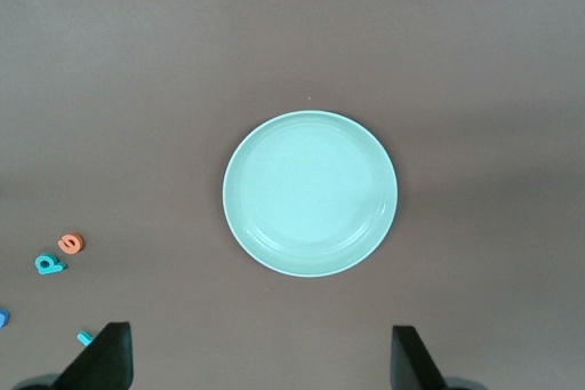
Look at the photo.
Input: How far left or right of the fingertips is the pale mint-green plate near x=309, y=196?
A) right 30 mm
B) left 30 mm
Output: A
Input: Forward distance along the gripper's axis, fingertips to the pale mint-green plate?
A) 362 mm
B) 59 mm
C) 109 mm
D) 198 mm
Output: A
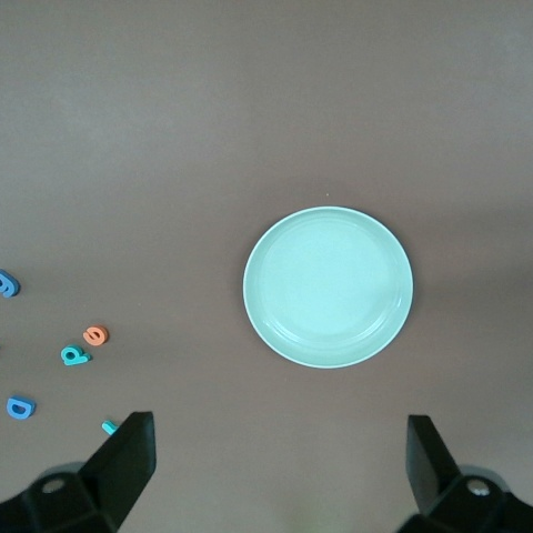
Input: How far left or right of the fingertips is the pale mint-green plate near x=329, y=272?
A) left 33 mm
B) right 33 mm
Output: B
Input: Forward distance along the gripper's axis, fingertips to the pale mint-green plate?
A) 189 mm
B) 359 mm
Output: B
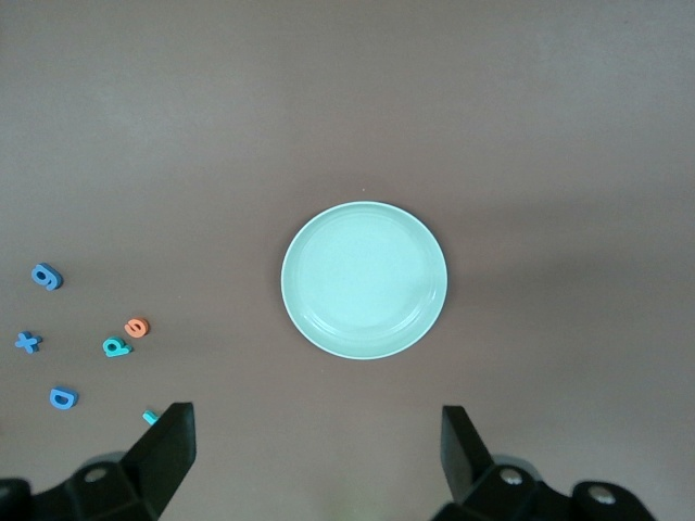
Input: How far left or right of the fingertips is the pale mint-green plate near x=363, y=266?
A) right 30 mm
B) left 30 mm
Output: A
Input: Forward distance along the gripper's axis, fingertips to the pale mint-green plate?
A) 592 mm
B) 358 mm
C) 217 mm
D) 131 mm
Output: B
